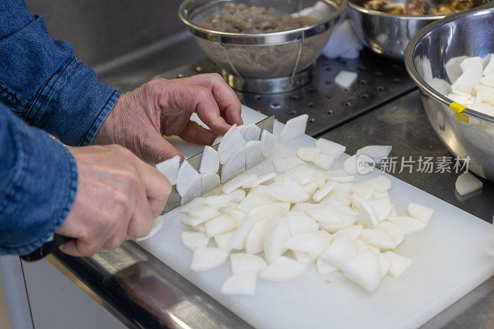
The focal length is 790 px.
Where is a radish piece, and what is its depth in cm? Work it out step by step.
Pixel: (283, 270)
Edge pixels: (259, 274), (305, 266)
Apparent size = sqrt((305 - 259)**2 + (274 - 266)**2) = 47 px
True size ~ 4.5 cm
Distance from the camera = focal length * true size / apparent size = 790 * 4.5 / 47 = 75.6 cm
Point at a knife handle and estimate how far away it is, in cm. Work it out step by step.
Pixel: (46, 248)
Edge pixels: (24, 260), (73, 237)
Apparent size = sqrt((73 - 24)**2 + (260 - 237)**2) = 54 px
True size ~ 4.8 cm
Distance from the camera = focal length * true size / apparent size = 790 * 4.8 / 54 = 70.2 cm
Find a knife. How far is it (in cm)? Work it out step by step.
Pixel: (168, 204)
Edge pixels: (24, 260), (272, 126)
Apparent size = sqrt((272 - 24)**2 + (260 - 126)**2) = 282 px
True size ~ 29.4 cm
Distance from the camera = focal length * true size / apparent size = 790 * 29.4 / 282 = 82.4 cm
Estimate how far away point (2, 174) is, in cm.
67.1
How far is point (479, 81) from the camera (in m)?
0.909
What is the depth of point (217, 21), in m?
1.078
